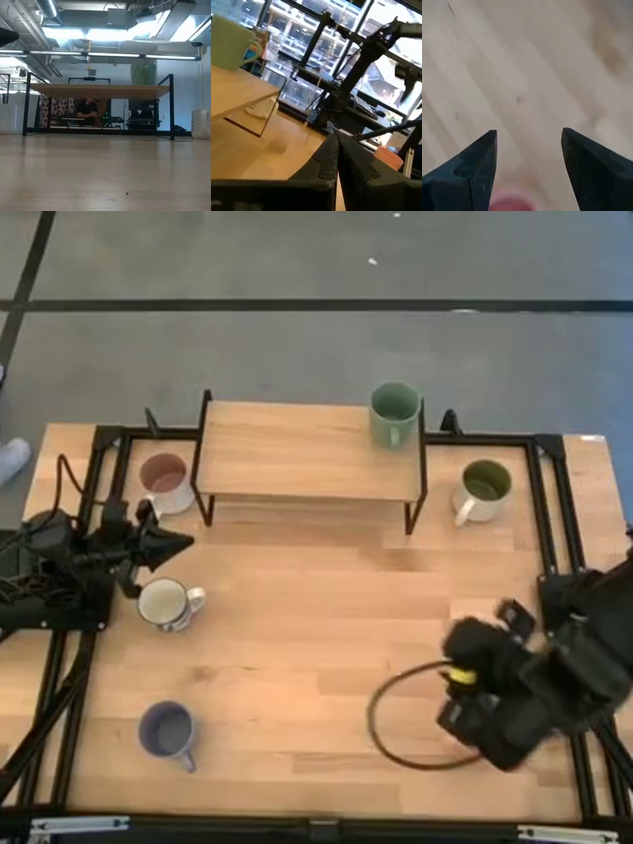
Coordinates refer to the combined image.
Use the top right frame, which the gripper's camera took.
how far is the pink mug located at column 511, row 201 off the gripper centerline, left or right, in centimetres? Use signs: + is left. 1.2
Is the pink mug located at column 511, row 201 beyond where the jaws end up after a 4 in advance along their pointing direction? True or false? True.
